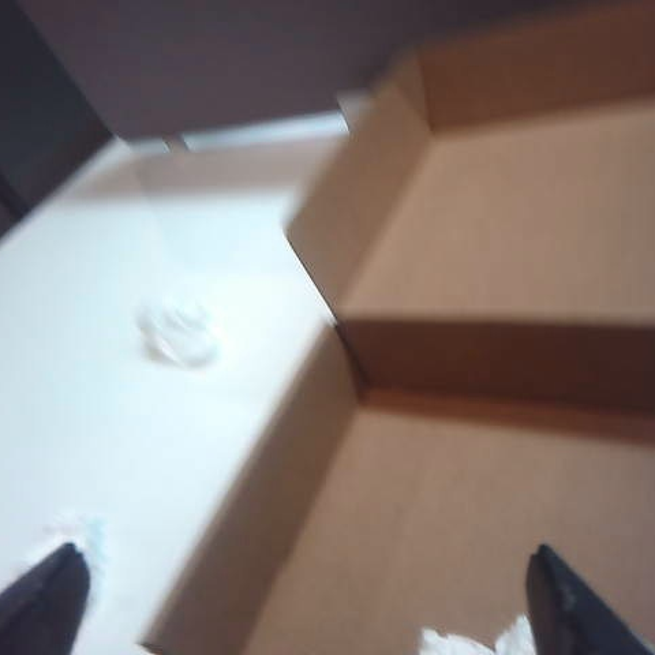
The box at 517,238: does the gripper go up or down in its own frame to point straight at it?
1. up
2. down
2.
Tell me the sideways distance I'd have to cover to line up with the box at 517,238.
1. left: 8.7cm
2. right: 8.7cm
2.
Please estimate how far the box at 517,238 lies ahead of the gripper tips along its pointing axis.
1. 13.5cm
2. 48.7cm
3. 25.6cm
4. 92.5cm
3.
